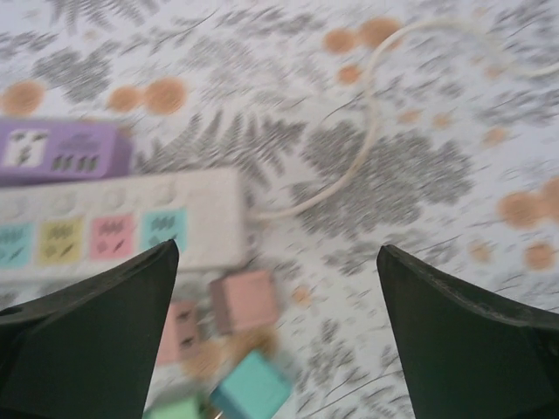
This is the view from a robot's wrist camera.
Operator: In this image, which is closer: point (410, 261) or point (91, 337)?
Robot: Point (91, 337).
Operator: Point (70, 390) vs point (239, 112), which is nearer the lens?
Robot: Point (70, 390).
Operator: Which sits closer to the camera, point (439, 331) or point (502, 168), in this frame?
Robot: Point (439, 331).
